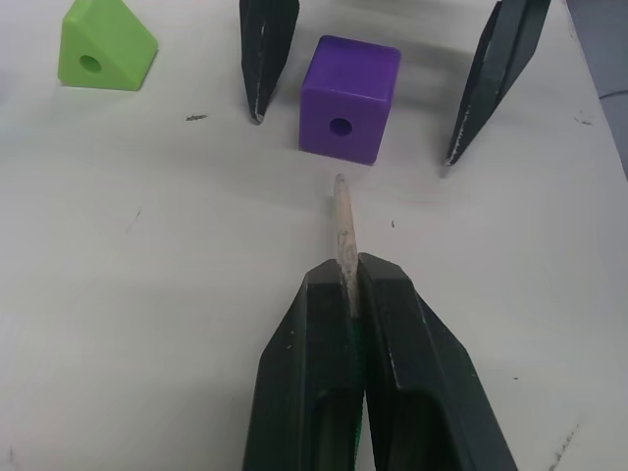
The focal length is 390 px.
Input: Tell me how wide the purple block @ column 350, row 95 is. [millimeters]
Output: Approximately 27 millimeters.
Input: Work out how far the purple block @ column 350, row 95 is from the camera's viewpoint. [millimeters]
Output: Estimated at 113 millimeters.
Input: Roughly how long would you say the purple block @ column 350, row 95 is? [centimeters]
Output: Roughly 3.8 centimeters.
